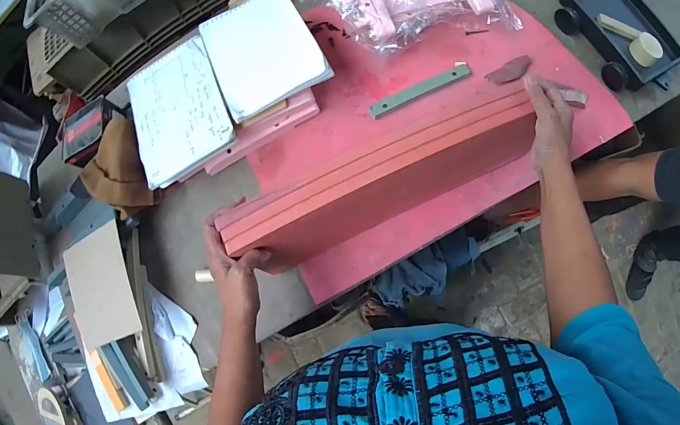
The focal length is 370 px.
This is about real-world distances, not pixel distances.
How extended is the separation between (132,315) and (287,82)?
1.320 feet

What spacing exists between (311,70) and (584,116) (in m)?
0.45

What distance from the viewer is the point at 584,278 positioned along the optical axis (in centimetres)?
30.5

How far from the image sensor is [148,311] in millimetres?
537

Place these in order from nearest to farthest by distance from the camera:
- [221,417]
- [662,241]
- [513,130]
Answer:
[221,417] → [513,130] → [662,241]

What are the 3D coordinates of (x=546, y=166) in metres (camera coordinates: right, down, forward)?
(0.232, -0.057, 0.367)

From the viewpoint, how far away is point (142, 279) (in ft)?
1.81

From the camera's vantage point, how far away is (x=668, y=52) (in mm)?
450

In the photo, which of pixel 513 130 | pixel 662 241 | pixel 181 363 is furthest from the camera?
pixel 662 241

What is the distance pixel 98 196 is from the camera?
0.49 metres

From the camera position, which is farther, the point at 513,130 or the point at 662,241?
the point at 662,241

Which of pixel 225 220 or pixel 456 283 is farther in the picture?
pixel 456 283

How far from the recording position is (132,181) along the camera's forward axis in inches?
18.90

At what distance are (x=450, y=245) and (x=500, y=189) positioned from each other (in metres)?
0.25

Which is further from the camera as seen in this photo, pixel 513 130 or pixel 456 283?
pixel 456 283

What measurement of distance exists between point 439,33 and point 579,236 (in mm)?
423

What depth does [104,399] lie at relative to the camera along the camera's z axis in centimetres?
51.8

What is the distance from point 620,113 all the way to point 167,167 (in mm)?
750

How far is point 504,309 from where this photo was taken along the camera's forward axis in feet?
3.71

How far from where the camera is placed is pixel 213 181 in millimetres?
575

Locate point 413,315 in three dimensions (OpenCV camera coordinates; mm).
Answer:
(238, 336, 1149)

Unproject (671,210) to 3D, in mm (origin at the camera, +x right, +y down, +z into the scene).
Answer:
(1379, -46, 1068)

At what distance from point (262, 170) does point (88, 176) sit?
315mm
